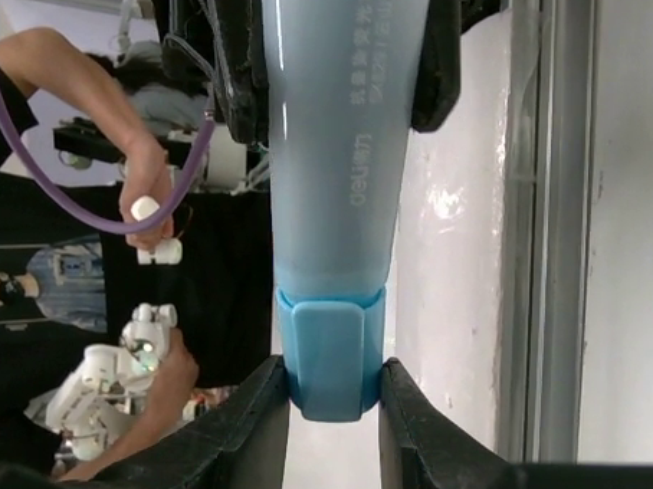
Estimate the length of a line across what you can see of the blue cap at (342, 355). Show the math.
Real size ≈ 2.2 cm
Edges: (286, 357), (382, 355)
Apparent size = √((382 − 286)² + (357 − 355)²) = 96 px
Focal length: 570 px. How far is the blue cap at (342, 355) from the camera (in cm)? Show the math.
Distance = focal length × real size / apparent size = 570 × 2.2 / 96 = 13.1 cm
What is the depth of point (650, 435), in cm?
23.2
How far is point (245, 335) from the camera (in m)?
1.02
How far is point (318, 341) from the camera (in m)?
0.13
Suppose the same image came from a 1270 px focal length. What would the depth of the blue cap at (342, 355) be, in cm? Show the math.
Distance = focal length × real size / apparent size = 1270 × 2.2 / 96 = 29.1 cm
